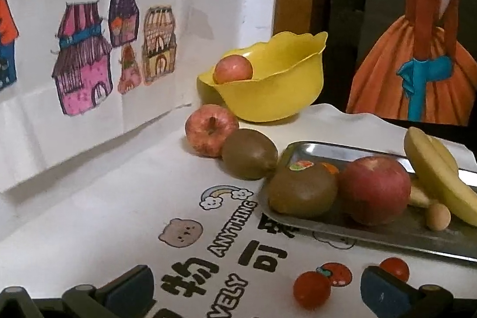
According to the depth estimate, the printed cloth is 9.4 inches from the camera.
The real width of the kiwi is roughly 1.6 inches.
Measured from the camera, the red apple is 10.4 inches away.
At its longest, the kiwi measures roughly 2.5 inches.
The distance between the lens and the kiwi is 10.7 inches.
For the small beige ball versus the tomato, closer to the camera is the tomato.
